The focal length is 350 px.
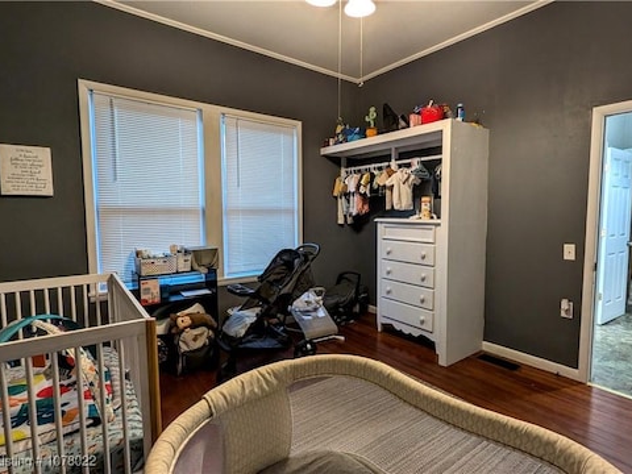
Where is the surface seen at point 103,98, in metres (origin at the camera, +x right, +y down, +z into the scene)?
(-1.61, -1.06, 2.84)

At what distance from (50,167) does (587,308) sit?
3.98 m

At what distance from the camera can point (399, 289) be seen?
10.7 feet

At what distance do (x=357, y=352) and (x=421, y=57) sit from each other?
9.74 feet

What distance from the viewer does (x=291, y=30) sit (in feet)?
10.2

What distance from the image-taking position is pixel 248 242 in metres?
3.60

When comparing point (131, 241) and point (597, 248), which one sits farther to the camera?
point (131, 241)

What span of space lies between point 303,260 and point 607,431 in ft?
7.20

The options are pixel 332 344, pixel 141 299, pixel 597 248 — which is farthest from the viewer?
pixel 332 344

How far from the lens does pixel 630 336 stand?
3236 millimetres

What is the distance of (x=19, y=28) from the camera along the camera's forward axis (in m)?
2.54

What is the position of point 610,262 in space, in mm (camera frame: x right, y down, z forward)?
(3227, 283, 3549)

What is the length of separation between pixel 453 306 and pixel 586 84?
6.22 ft

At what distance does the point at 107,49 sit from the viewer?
2.84 m

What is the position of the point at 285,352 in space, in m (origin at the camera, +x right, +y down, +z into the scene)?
(-0.26, 1.01, 3.10)

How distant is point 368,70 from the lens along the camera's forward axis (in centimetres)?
395

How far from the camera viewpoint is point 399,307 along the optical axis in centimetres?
329

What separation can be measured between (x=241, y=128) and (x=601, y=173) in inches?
118

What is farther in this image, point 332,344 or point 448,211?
point 332,344

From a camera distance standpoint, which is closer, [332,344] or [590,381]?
[590,381]

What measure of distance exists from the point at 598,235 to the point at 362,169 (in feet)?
7.55

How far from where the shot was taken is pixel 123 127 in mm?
2925

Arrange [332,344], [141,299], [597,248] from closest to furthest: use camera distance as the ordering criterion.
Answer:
1. [597,248]
2. [141,299]
3. [332,344]
